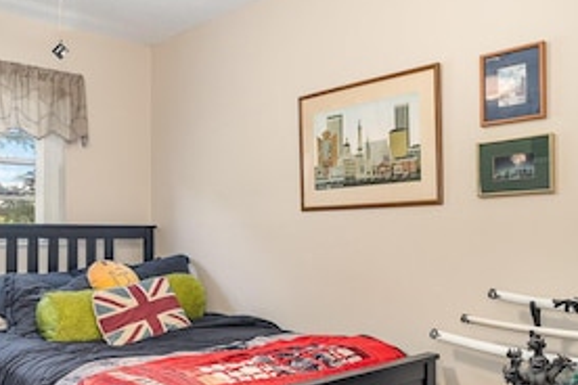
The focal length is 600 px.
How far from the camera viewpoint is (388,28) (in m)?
3.05

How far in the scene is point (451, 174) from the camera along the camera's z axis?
2.82m

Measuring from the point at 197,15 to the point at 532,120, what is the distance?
6.77 ft

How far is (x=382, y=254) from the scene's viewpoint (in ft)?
9.84

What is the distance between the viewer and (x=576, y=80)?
2.52 metres

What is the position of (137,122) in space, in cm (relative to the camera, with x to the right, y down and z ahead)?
(-110, -50, 416)

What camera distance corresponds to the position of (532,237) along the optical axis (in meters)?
2.58

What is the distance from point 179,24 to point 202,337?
2092mm

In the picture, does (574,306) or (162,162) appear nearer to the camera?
(574,306)

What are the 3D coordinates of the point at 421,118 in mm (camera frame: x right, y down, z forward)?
(559, -325, 2906)

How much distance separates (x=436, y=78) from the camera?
9.40 feet

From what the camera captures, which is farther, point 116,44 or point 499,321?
point 116,44

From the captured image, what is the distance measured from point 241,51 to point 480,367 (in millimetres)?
2159

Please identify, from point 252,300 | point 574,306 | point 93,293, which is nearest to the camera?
point 574,306

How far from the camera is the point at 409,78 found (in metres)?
2.95

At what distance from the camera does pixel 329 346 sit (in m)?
2.52

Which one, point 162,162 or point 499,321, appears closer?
point 499,321

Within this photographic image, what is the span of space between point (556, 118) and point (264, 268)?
1.62 m

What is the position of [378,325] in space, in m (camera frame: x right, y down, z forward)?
(0.40, 0.65, 2.99)

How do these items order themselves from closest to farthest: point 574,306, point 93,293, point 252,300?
point 574,306
point 93,293
point 252,300

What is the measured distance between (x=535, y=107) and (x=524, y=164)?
0.22m

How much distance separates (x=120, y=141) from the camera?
4.05 m

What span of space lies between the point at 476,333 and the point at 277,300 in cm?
109
